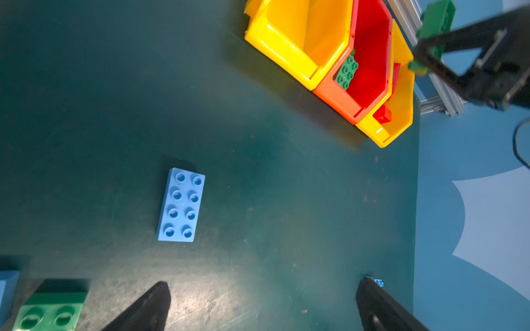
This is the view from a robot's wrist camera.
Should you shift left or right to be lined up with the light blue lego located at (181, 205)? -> Pretty sure it's left.
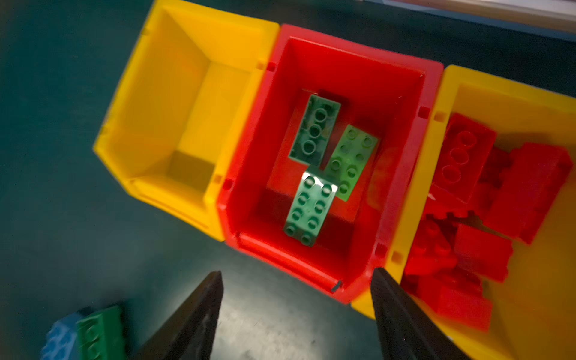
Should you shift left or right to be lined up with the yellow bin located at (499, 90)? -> Pretty sure it's right.
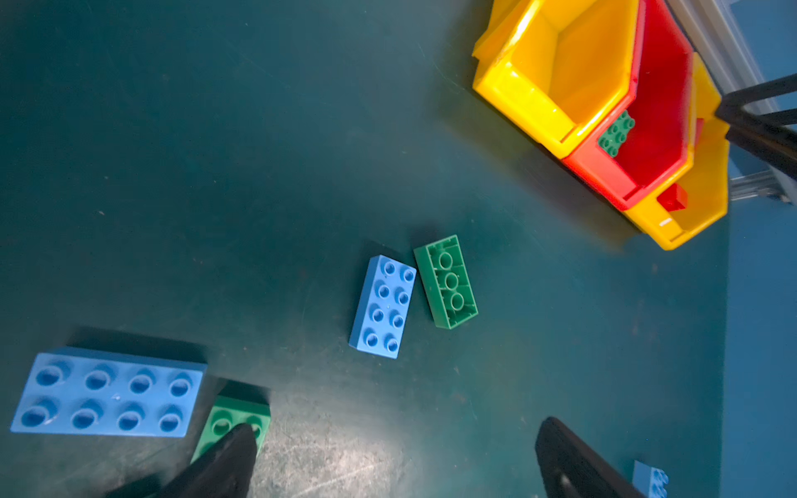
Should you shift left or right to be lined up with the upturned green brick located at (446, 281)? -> Pretty sure it's right.
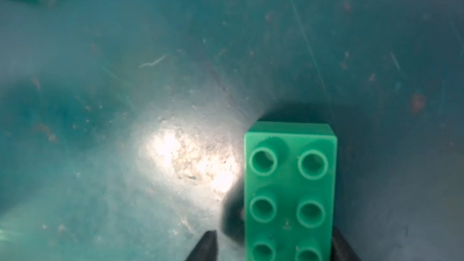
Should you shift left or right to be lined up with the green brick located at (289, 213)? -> Pretty sure it's right.
